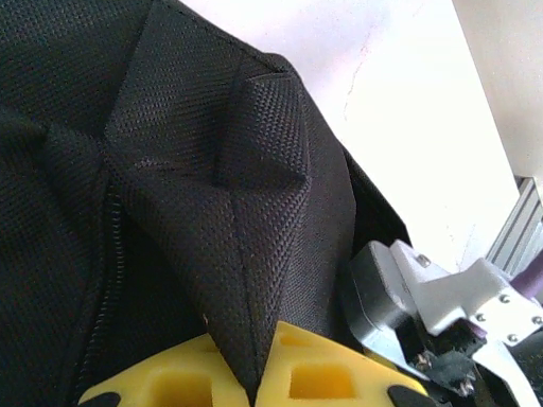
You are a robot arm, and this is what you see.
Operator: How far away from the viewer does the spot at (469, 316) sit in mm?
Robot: 139
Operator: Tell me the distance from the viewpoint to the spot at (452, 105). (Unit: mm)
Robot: 523
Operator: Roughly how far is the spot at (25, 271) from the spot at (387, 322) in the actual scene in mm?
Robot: 109
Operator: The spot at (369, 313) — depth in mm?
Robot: 143
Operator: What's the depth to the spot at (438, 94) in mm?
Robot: 504
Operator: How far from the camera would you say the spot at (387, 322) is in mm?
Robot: 141
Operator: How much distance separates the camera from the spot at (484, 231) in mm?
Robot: 566
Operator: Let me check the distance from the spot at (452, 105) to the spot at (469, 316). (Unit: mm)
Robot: 446
